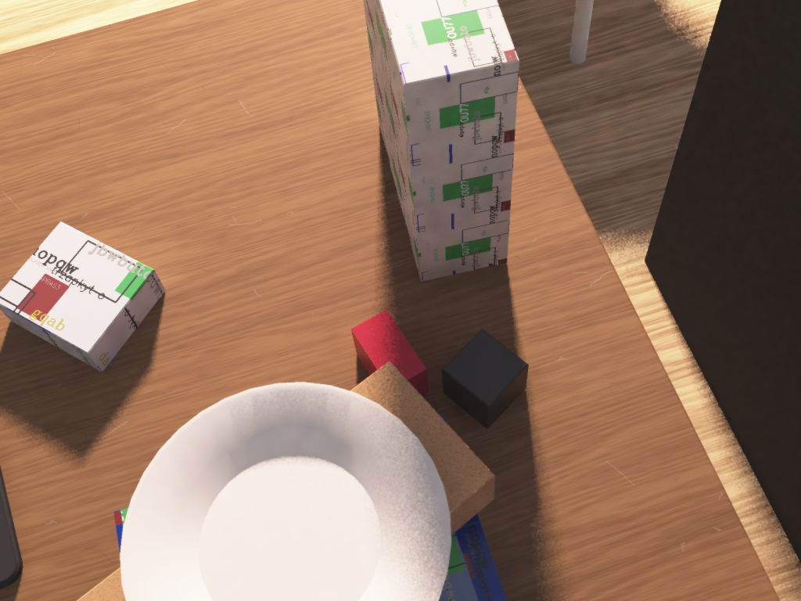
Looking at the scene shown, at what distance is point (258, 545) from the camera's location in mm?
527

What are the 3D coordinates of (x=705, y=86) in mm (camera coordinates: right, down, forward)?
(359, -252, 1180)

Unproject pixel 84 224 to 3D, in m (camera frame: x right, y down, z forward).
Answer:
(-0.235, -0.057, 0.744)

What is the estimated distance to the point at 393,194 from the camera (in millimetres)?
740

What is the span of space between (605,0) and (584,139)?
322 mm

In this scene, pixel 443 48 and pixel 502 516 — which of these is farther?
pixel 502 516

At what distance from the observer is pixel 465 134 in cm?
56.9

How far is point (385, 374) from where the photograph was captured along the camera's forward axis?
1.884 ft

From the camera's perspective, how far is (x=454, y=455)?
0.55m

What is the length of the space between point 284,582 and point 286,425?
8.4 centimetres

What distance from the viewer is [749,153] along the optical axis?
1124 mm

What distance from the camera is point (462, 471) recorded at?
0.54 metres

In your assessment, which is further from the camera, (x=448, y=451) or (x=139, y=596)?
(x=448, y=451)

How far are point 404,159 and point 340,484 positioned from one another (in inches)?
8.07

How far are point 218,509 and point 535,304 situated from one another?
266 millimetres

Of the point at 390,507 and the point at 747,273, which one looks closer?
the point at 390,507

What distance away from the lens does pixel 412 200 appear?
62.2 centimetres
